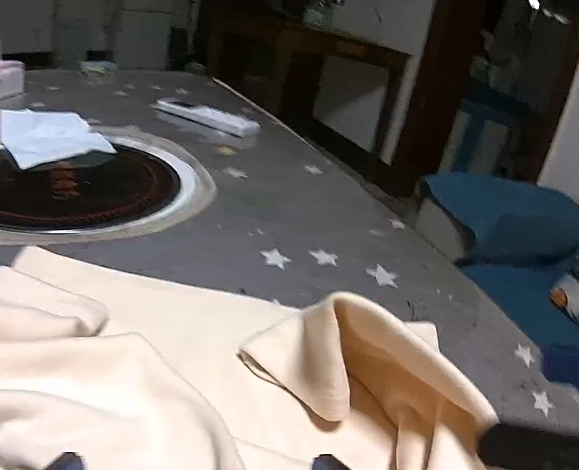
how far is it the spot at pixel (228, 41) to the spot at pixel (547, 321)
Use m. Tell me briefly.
My estimate is 2.60 metres.
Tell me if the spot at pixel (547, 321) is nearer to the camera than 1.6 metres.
yes
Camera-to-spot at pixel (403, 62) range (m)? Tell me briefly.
I'd estimate 2.49 metres.
